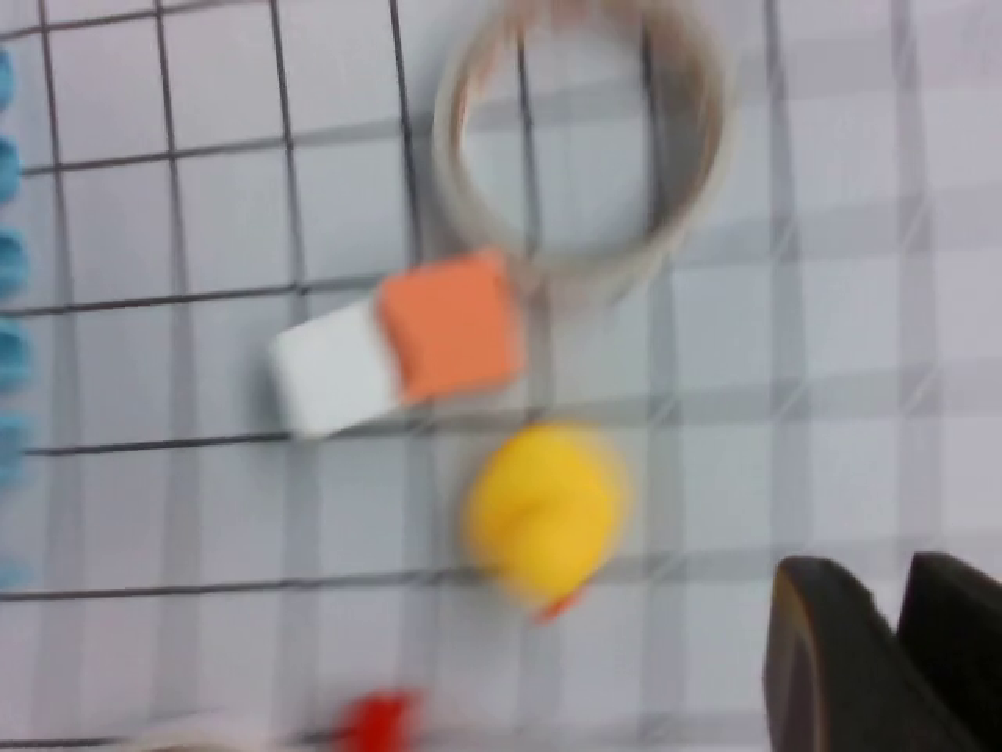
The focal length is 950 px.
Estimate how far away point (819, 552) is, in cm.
30.1
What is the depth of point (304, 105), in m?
0.32
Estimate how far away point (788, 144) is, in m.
0.31
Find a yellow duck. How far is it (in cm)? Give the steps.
Position in the image: (548, 502)
Endpoints: (490, 459), (607, 558)
Span in pixels = √((607 - 490)² + (558 - 459)²) = 153 px
Physical span ≈ 4.7 cm
Distance = focal length × physical span / span in pixels = 950 × 4.7 / 153 = 29.2 cm
